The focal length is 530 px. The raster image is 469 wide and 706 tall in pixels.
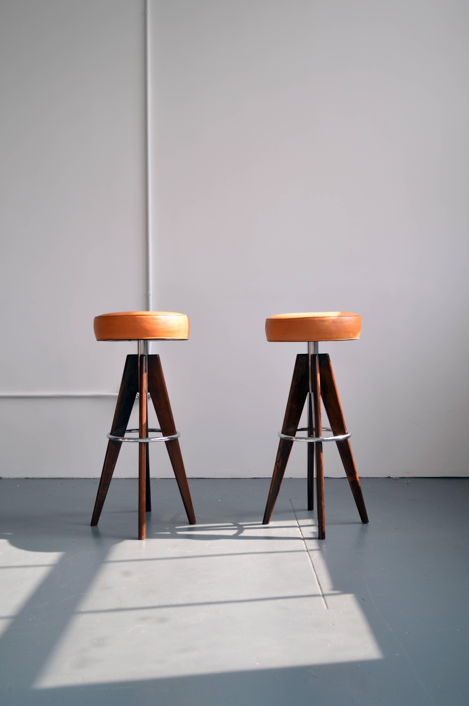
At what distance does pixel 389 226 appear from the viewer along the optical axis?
316 centimetres

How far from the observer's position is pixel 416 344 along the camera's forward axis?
126 inches

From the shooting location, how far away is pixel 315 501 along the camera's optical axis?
2.75m

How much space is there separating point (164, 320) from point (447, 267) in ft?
6.06

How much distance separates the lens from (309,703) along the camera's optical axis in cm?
122

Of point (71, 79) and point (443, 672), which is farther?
point (71, 79)

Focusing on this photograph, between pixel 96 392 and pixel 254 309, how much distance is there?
1069 mm

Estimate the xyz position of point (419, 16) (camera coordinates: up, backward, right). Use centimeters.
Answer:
(198, -310, 109)

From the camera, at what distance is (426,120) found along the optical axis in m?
3.13

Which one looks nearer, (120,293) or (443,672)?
(443,672)

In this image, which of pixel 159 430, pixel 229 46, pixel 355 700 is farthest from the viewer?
pixel 229 46

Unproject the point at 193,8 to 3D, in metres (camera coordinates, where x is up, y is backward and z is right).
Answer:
(2.03, -3.09, -0.24)

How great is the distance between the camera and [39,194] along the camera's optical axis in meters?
3.17

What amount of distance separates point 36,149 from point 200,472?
217cm

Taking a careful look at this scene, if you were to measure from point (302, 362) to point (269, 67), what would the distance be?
1.88 m

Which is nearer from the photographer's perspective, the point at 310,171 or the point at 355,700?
the point at 355,700

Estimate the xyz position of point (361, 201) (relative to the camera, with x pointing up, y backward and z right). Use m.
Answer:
(0.90, -3.16, 0.75)

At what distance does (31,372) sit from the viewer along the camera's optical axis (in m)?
3.21

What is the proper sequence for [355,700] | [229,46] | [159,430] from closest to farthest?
[355,700], [159,430], [229,46]

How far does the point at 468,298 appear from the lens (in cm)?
319

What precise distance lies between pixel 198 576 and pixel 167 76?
8.94 ft

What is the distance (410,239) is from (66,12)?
246 centimetres

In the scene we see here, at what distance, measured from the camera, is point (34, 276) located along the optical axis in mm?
3192
